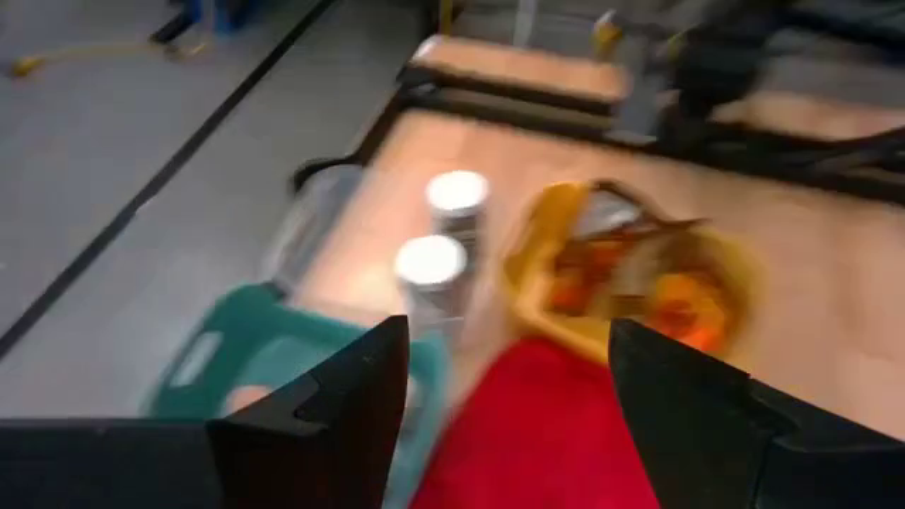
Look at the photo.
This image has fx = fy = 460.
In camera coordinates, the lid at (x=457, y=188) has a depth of 39.5 centimetres.
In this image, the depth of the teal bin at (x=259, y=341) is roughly 41.4 centimetres.
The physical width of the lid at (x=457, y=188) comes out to 4.0 centimetres.
